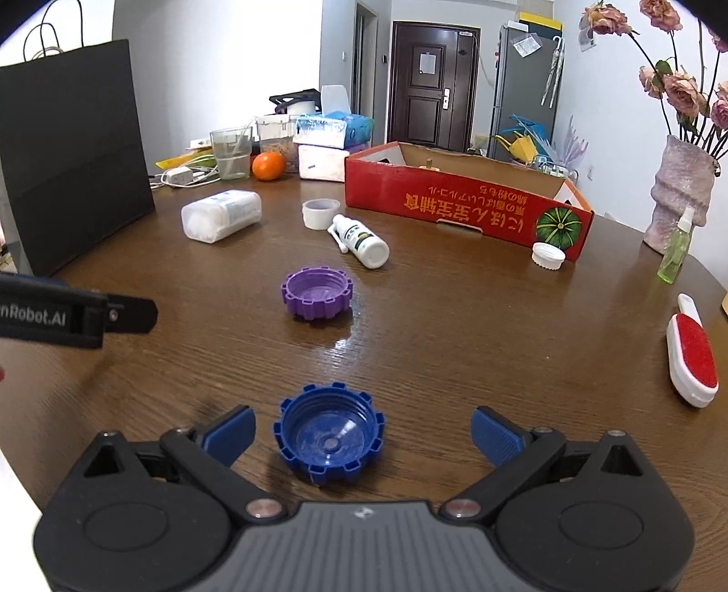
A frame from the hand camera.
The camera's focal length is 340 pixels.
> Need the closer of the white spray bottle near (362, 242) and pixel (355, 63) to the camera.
the white spray bottle near (362, 242)
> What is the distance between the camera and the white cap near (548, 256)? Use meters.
0.330 meters
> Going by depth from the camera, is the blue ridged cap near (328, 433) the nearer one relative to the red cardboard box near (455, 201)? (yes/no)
yes
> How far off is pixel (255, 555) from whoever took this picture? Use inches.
1.7 inches
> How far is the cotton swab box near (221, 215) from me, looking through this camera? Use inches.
13.3 inches
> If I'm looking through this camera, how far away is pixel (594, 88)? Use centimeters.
127.5 centimeters
